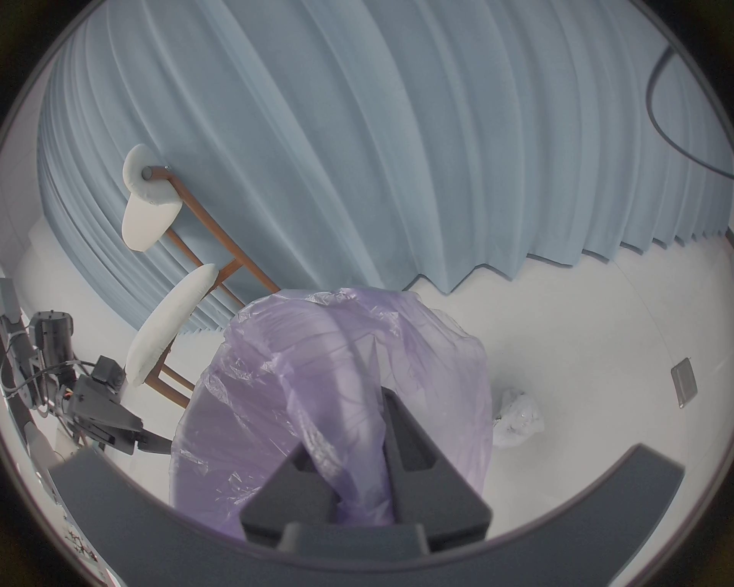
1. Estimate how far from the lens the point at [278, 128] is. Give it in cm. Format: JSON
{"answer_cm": 35.6}
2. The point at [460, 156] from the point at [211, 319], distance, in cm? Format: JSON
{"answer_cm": 135.5}
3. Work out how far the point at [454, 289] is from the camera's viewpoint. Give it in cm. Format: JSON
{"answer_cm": 61.4}
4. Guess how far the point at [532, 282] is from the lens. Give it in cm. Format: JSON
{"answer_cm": 50.4}
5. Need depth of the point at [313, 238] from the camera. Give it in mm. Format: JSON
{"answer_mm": 534}
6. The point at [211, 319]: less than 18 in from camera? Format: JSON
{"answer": false}
